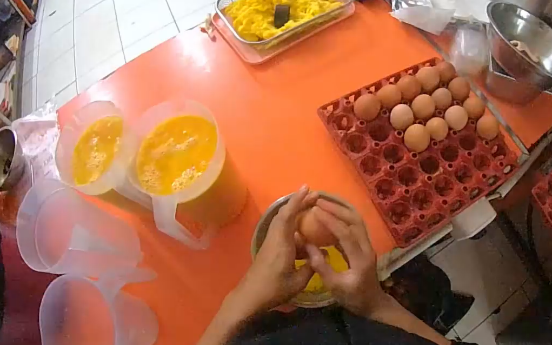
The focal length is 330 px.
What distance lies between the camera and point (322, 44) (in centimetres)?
68.0

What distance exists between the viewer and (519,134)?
0.594 m

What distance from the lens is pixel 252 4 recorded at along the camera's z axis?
70.5 centimetres

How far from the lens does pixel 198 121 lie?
0.434 meters

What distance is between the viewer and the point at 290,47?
0.687 m

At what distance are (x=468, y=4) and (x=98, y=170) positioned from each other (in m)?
0.838

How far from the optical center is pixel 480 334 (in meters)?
1.188

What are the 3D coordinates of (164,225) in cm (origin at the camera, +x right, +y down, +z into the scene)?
(-12.9, 6.0, 36.5)

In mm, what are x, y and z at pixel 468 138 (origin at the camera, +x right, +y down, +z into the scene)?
(345, -60, 526)

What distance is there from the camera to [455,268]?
1234mm

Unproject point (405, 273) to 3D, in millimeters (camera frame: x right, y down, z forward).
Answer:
(507, 413, 1221)

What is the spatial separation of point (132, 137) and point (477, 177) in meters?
0.562

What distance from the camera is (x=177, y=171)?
16.26 inches

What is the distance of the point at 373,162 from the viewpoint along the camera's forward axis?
1.780 feet
